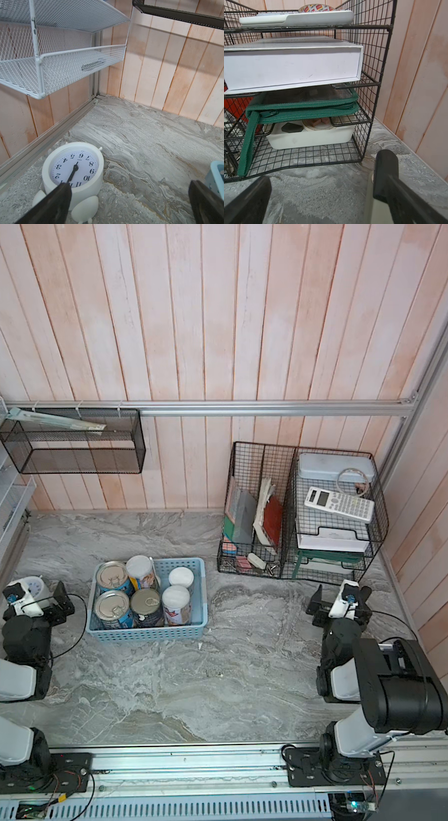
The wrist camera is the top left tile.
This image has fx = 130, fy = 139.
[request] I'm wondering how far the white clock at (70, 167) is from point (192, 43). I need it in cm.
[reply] The 3D distance between point (192, 43) and the white clock at (70, 167) comes to 44.0 cm.
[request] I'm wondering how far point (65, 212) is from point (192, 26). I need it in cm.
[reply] The 3D distance between point (192, 26) and point (65, 212) comes to 47.2 cm.
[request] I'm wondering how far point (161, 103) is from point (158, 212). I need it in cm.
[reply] The 3D distance between point (158, 212) and point (161, 103) comes to 34.9 cm.
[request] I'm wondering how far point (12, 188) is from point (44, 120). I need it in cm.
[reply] The 3D distance between point (44, 120) and point (12, 188) comes to 17.4 cm.
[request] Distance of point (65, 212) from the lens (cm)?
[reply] Point (65, 212) has a depth from the camera of 9.3 cm.
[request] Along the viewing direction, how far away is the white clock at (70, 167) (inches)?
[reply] Relative to the camera, the white clock at (70, 167) sits at a depth of 8.1 in.
